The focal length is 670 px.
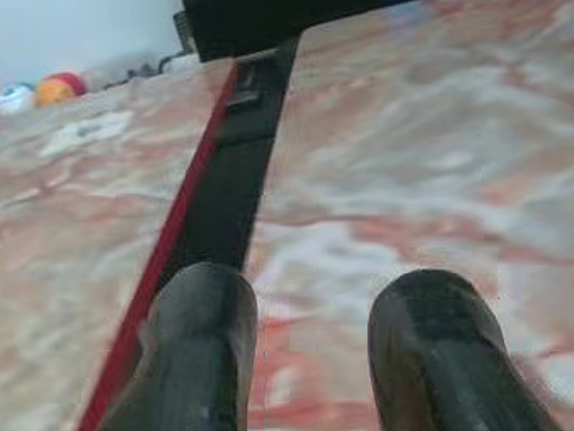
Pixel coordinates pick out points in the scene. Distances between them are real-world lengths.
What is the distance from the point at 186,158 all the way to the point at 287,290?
27.8 cm

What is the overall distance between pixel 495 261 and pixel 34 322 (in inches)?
10.08

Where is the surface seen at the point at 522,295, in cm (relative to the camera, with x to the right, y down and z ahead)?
(9.8, 3.4, 27.7)

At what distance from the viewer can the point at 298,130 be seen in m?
0.53

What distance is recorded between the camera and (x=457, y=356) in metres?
0.07

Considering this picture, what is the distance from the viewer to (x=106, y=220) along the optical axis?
1.604ft

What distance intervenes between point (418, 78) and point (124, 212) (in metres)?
0.27

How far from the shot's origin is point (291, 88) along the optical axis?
63.4cm

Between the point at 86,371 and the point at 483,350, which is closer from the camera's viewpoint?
the point at 483,350

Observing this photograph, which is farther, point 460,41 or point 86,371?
point 460,41

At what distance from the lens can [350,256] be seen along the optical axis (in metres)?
0.34

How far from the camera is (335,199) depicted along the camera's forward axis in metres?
0.40

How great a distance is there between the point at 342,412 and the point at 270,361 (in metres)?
0.05

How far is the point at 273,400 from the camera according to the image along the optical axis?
0.26 meters

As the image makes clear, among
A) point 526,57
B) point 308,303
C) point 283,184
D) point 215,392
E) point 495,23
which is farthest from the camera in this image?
point 495,23

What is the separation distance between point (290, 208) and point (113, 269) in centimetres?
11.9

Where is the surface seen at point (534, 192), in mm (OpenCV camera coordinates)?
(129, -11, 351)

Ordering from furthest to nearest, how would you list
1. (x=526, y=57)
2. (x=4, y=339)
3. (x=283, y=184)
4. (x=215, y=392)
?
(x=526, y=57) > (x=283, y=184) > (x=4, y=339) > (x=215, y=392)

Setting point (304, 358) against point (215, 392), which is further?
point (304, 358)

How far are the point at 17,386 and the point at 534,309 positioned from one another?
24.7 centimetres

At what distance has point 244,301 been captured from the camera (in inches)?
3.92

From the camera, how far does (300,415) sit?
244mm

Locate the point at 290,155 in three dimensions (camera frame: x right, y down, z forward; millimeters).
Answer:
(2, -42, 483)
